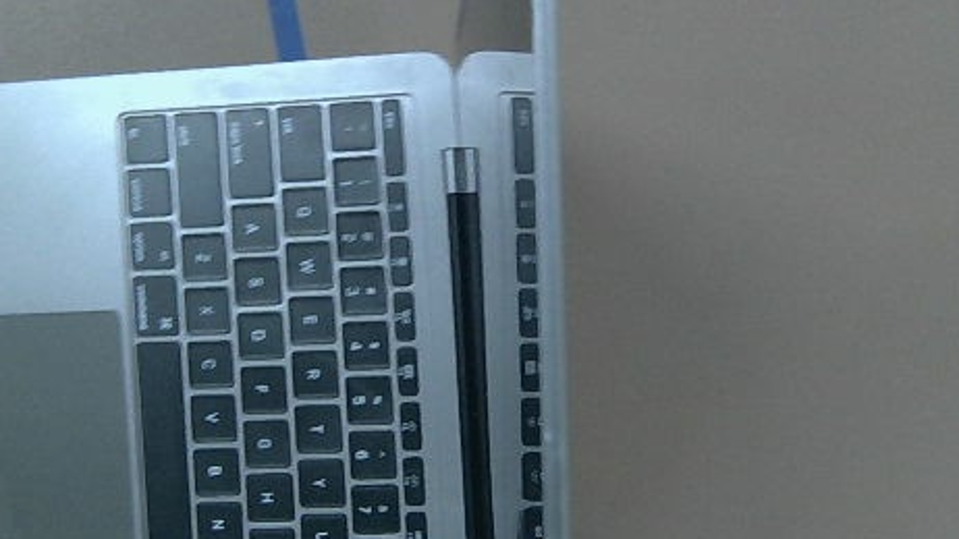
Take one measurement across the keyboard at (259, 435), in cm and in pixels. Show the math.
Actual size ≈ 9.9 cm
Opposite edges: (143, 442), (423, 427)
Size in the image = sqrt((423 - 143)^2 + (442 - 427)^2) = 280 px
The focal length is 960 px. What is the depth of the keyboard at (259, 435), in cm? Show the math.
Depth = focal length * actual size / size in the image = 960 * 9.9 / 280 = 33.9 cm
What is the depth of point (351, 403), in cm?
33.7
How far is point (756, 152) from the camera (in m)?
0.361
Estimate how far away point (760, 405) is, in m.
0.363
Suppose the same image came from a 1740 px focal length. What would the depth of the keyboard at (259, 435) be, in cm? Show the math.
Depth = focal length * actual size / size in the image = 1740 * 9.9 / 280 = 61.5 cm
